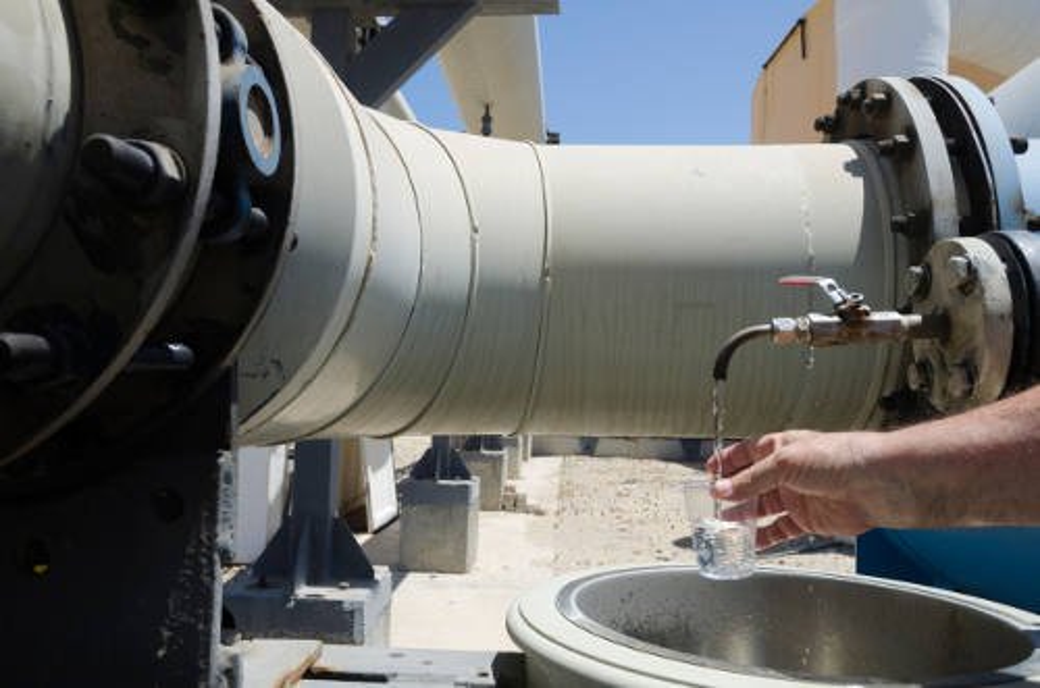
approx. length of the chrome spigot at 835,325:
24 cm
object width the flange bolt at 134,169:
5 cm
distant one of the chrome spigot at 835,325, the flange bolt at 134,169:
The chrome spigot
